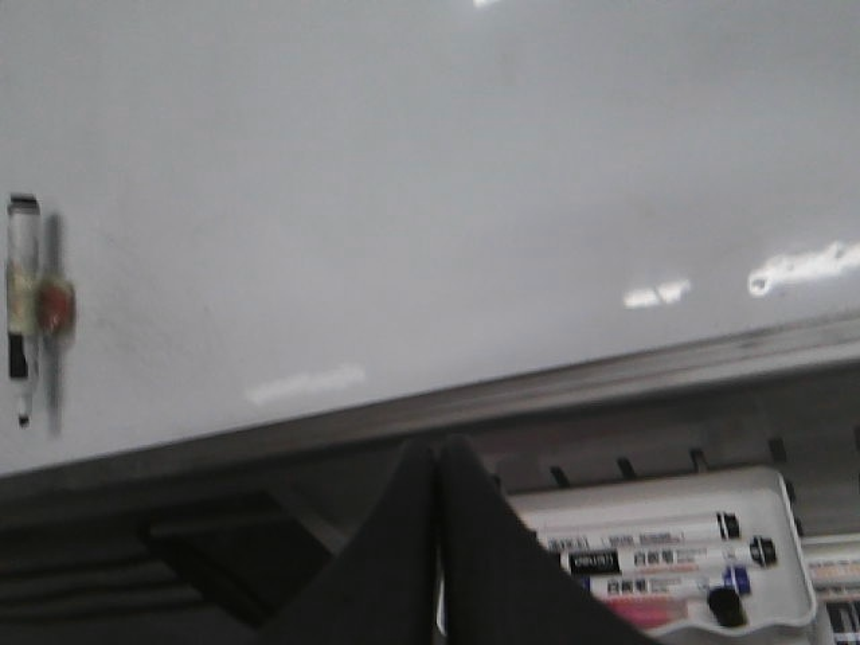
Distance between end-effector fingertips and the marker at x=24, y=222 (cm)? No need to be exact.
35cm
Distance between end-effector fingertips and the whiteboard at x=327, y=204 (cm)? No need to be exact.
22cm
